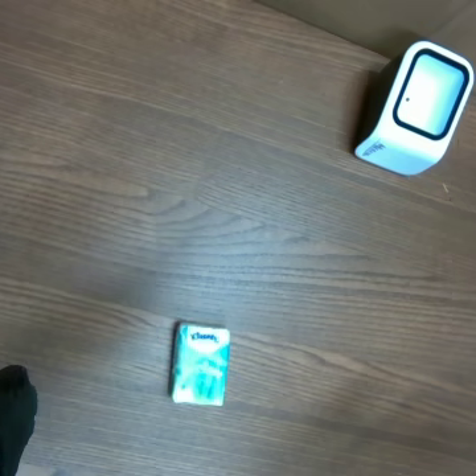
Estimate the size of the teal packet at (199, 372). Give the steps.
Real size ≈ 7.5 cm
Edge pixels: (197, 404), (204, 326)
Apparent size = √((204 - 197)² + (404 - 326)²) = 78 px
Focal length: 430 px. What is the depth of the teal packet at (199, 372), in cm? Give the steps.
Distance from the camera = focal length × real size / apparent size = 430 × 7.5 / 78 = 41.3 cm
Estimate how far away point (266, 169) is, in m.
0.486
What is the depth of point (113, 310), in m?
0.429
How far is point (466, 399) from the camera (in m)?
0.089
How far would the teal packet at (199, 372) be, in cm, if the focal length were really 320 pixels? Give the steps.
Distance from the camera = focal length × real size / apparent size = 320 × 7.5 / 78 = 30.8 cm
